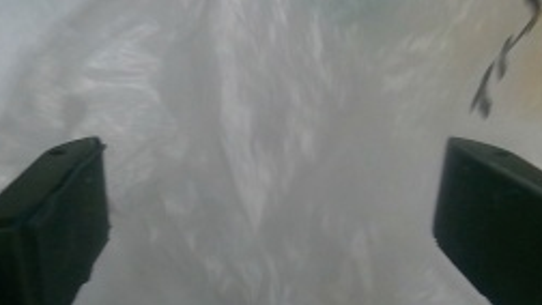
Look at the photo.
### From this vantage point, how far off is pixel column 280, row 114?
about 19.0 cm

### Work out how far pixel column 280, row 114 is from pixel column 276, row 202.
about 4.0 cm

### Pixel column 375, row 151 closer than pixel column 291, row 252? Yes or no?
no

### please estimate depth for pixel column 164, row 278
about 14.3 cm

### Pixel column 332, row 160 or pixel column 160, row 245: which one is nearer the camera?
pixel column 160, row 245

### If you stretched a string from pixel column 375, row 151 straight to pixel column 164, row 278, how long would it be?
about 9.8 cm

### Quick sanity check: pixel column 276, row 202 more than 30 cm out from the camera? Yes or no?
no

